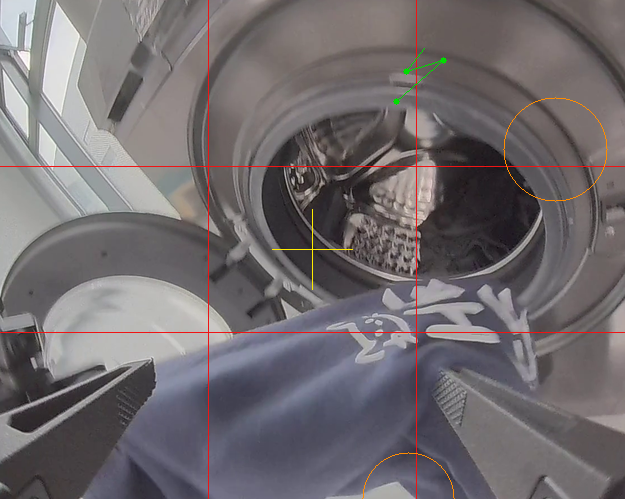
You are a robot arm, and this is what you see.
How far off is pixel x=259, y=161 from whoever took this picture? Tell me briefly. Pixel x=259, y=161 appears at a camera distance of 0.265 meters.
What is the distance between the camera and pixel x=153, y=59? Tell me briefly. The distance from the camera to pixel x=153, y=59 is 0.211 meters.
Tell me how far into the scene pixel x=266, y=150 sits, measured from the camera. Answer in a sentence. From the viewpoint of this photo, pixel x=266, y=150 is 0.252 meters away.
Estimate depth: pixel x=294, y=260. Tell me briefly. The camera depth at pixel x=294, y=260 is 0.385 meters.
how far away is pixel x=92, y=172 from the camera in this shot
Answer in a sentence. Seen from the camera, pixel x=92, y=172 lies at a depth of 2.131 meters.
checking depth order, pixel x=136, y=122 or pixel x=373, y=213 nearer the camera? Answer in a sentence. In the depth comparison of pixel x=136, y=122 and pixel x=373, y=213, the closer one is pixel x=136, y=122.
